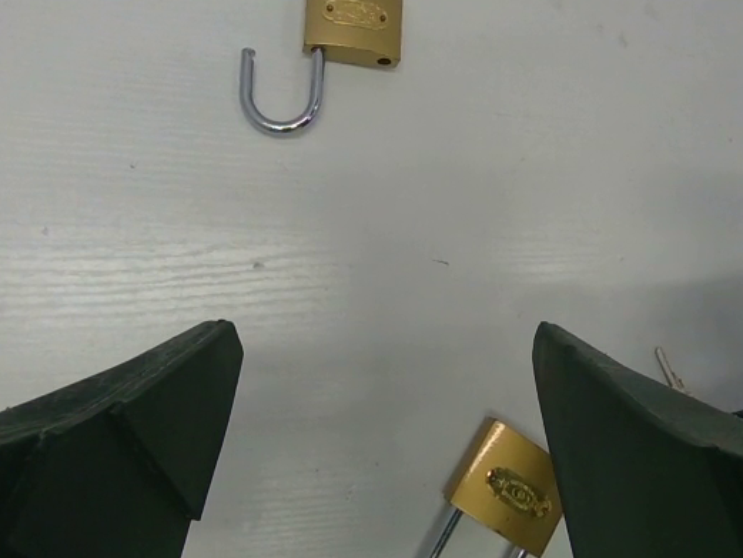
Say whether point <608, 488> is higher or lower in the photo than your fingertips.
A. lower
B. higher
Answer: A
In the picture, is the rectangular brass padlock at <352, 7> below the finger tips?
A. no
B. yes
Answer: A
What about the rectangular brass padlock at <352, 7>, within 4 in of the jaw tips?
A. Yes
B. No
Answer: B
